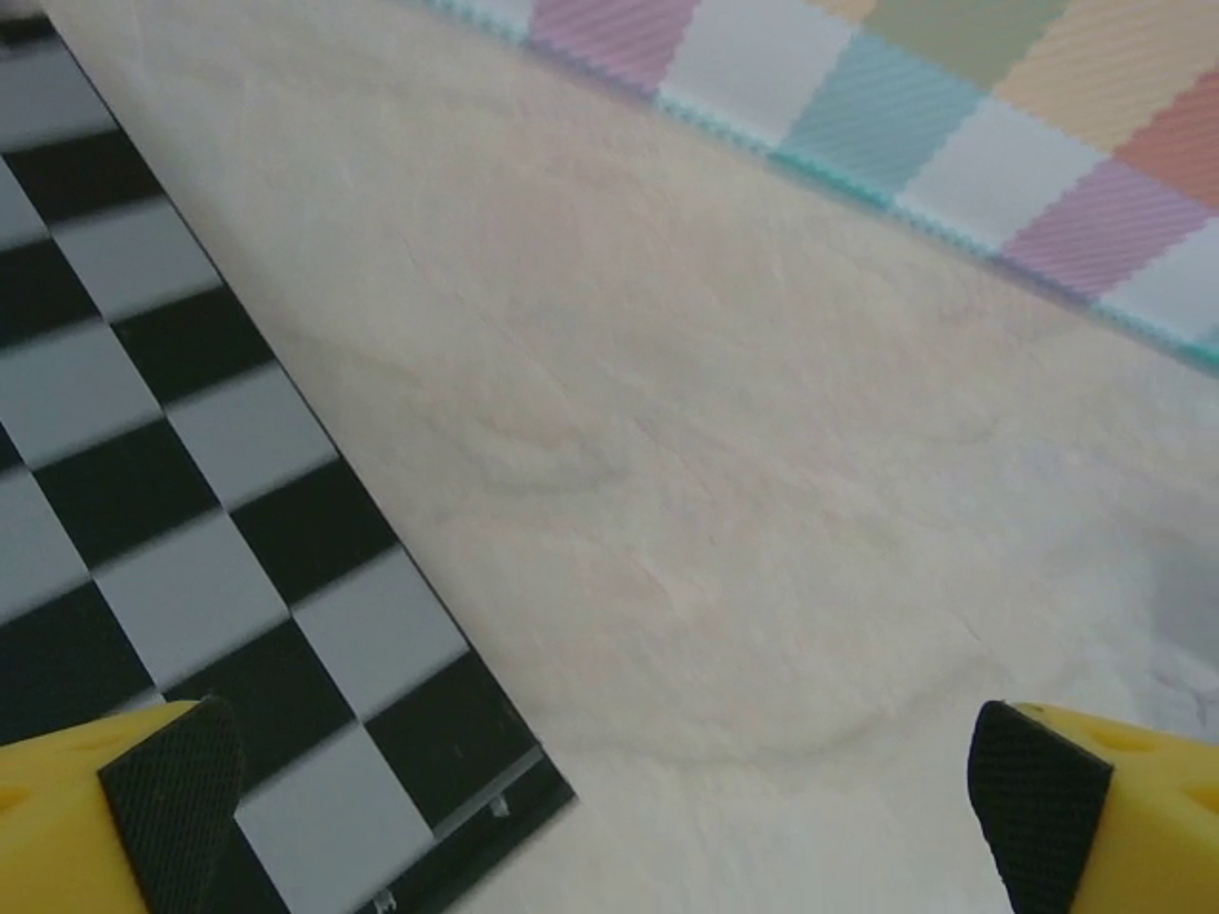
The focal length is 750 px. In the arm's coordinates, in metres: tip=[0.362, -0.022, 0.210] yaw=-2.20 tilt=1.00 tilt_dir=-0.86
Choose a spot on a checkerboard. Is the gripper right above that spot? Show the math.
Checkerboard: at (151, 496)
Spot straight below the gripper: (427, 817)
Error right in the picture: about -0.096 m
Error up in the picture: about 0.089 m
Picture right, in the arm's axes = (cos(yaw), sin(yaw)) = (cos(-2.20), sin(-2.20)) = (-0.589, -0.808)
Picture up, in the arm's axes = (-sin(yaw), cos(yaw)) = (0.808, -0.589)
Move = error right * picture right + error up * picture up = -0.096 * (-0.589, -0.808) + 0.089 * (0.808, -0.589) = (0.128, 0.025) m
New position = tip + move = (0.362, -0.022) + (0.128, 0.025) = (0.490, 0.003) m
Distance to move = sqrt(0.128^2 + 0.025^2) = 0.130 m
Lined up (within 0.02 m)? 0.130 >= 0.02, so no
